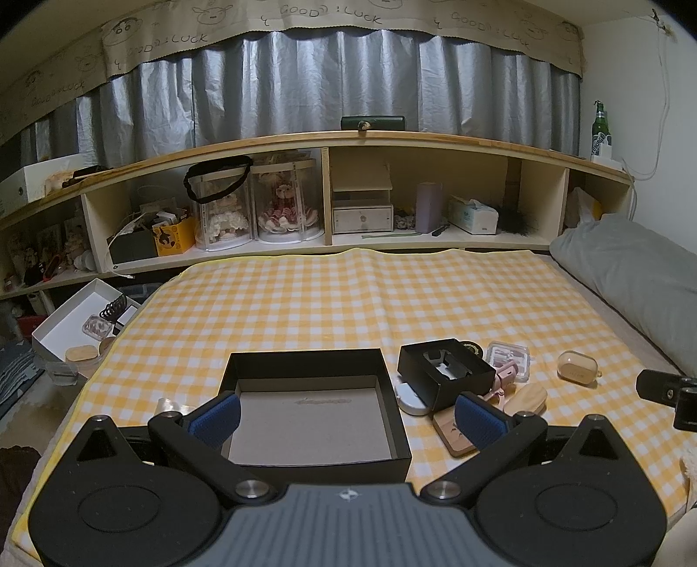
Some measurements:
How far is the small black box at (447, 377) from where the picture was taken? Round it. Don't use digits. Thirty-nine centimetres
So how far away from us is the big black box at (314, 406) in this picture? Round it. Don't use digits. Forty-one centimetres
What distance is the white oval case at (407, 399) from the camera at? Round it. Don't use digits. Forty-one centimetres
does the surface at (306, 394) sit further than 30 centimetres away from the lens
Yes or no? Yes
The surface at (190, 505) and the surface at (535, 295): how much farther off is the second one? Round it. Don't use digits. Fifty-eight centimetres
